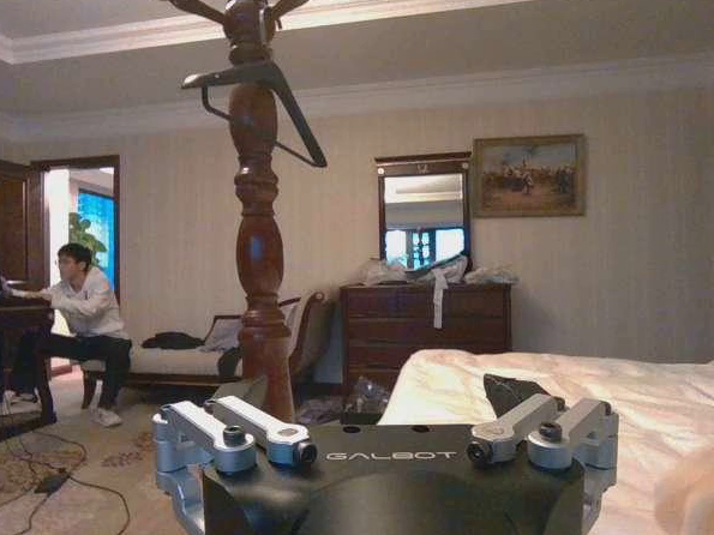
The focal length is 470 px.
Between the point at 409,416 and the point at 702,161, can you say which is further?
the point at 702,161

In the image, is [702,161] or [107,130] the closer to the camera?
[702,161]

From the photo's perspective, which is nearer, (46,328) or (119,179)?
(46,328)

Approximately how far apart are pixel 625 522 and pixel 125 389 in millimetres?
4205

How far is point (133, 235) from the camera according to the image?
13.864ft

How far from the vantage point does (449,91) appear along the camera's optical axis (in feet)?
12.350

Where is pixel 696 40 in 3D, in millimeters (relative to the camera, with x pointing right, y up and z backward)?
(2303, 1544, -3243)

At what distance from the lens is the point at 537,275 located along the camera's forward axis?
3610 millimetres

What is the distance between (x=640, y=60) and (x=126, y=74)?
12.510 ft

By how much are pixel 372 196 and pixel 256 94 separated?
3.080m

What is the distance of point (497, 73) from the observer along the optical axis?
12.040 feet

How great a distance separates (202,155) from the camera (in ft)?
13.535

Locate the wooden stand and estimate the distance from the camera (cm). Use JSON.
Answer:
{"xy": [258, 222], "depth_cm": 79.3}

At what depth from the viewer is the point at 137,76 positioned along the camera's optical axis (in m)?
3.562

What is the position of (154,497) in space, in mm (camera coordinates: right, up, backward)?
(-877, -994, -2001)

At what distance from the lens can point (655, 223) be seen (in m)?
3.480

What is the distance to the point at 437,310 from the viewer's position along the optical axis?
3208 mm

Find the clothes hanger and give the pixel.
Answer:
(256,97)

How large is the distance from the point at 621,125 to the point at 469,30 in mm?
1419
